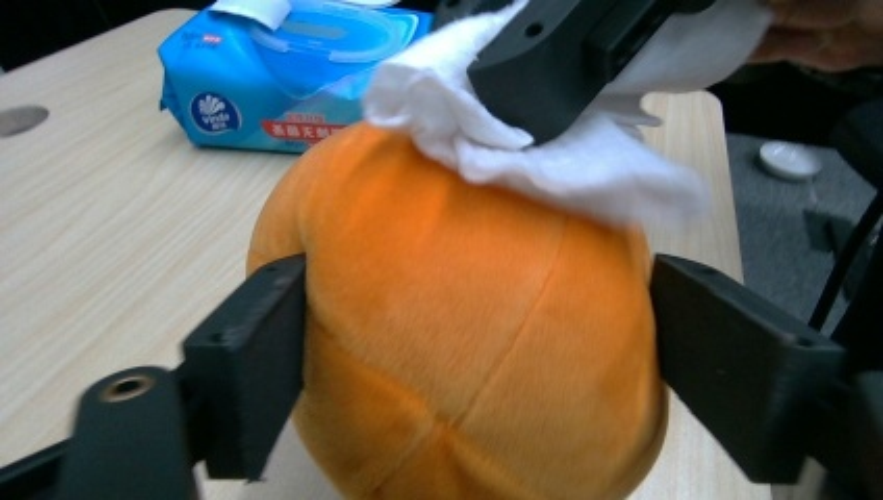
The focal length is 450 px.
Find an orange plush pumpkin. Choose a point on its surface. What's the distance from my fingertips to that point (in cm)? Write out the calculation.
Where the fingertips would meet: at (482, 276), depth ≈ 11.2 cm
Orange plush pumpkin: at (482, 394), depth ≈ 7.0 cm
Forward = object depth - fingertip depth = 7.0 - 11.2 = -4.2 cm
Right of the fingertips ≈ -0.4 cm
Down from the fingertips ≈ 1.6 cm
Total distance = √(forward² + right² + down²) = √((-4.2)² + (-0.4)² + 1.6²) = 4.5 cm
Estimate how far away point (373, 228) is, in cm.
8.1
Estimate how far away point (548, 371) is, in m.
0.08
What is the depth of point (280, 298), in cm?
7.3
